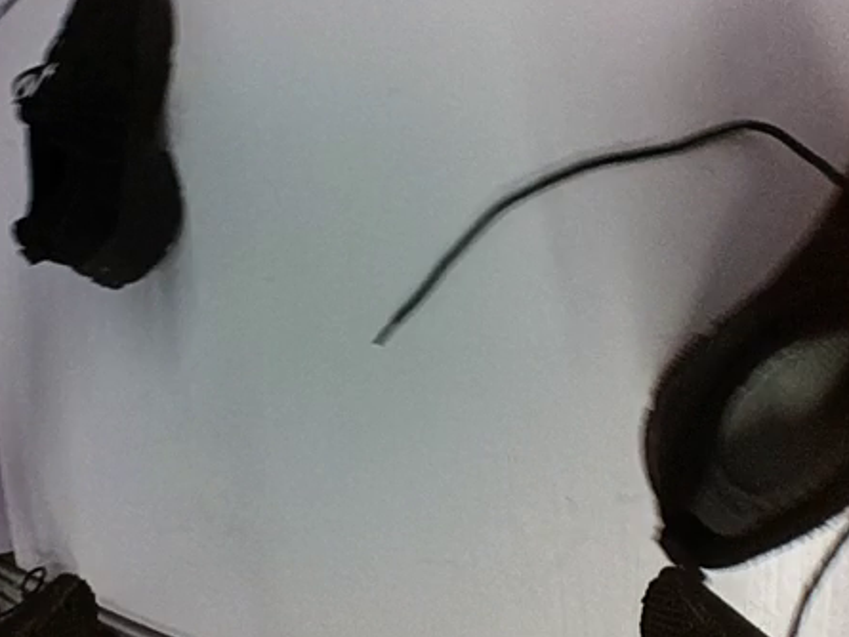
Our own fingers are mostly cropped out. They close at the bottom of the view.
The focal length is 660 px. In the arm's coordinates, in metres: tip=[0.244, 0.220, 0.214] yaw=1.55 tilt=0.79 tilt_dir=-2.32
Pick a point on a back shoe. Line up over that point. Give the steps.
Back shoe: pixel (790, 412)
Spot straight below the gripper: (669, 408)
Offset right in the image ≈ 0.055 m
Offset up in the image ≈ 0.000 m
Image right, in the arm's axes = (cos(yaw), sin(yaw)) = (cos(1.55), sin(1.55)) = (0.021, 1.000)
Image up, in the arm's axes = (-sin(yaw), cos(yaw)) = (-1.000, 0.021)
Move = offset right × image right + offset up × image up = 0.055 × (0.021, 1.000) + 0.000 × (-1.000, 0.021) = (0.001, 0.055) m
New position = tip + move = (0.244, 0.220) + (0.001, 0.055) = (0.245, 0.275) m
Distance to move = √(0.001² + 0.055²) = 0.055 m
Lined up already (within 0.02 m)? 0.055 ≥ 0.02, so no
